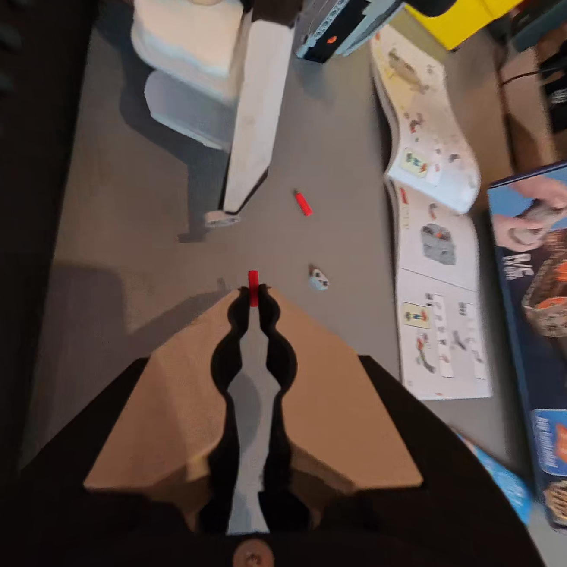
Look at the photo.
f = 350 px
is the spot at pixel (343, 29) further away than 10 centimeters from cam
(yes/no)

yes

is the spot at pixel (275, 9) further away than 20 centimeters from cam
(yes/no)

no

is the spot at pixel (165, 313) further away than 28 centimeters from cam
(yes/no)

no

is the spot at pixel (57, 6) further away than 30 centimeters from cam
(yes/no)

no

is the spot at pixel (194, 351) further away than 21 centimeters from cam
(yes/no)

no

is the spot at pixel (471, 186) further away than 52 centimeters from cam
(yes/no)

no

